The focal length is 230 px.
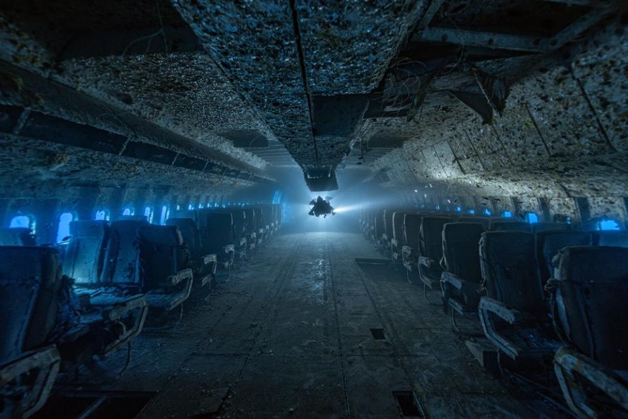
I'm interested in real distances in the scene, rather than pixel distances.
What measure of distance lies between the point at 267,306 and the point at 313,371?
7.22 ft

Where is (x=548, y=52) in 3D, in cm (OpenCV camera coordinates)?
(250, -167, 248)

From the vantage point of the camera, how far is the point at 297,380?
2840 millimetres

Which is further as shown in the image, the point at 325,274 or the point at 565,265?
the point at 325,274

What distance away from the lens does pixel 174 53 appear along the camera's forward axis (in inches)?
92.9

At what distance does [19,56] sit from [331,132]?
3.09 meters

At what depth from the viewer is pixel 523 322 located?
2.92 metres

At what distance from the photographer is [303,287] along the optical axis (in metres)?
6.07

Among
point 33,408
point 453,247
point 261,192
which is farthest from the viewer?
point 261,192

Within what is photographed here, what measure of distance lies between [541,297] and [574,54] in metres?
2.92

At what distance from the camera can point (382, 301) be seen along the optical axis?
16.9 ft

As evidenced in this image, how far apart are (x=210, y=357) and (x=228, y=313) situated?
4.44 ft

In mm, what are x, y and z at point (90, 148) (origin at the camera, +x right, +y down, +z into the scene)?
(-3023, -828, 3148)

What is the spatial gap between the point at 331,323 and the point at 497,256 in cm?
280

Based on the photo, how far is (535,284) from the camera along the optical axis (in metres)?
3.21

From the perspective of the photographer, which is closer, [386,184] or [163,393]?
[163,393]

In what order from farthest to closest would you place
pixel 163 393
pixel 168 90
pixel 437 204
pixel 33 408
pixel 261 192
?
pixel 261 192 > pixel 437 204 > pixel 168 90 > pixel 163 393 > pixel 33 408

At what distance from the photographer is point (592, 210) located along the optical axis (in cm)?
438

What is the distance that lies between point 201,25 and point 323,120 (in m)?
1.53

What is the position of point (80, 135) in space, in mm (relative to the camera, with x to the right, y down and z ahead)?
(-2996, -945, 2988)

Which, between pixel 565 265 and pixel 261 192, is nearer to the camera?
pixel 565 265

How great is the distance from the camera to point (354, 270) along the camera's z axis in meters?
7.53

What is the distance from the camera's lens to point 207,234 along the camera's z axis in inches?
273
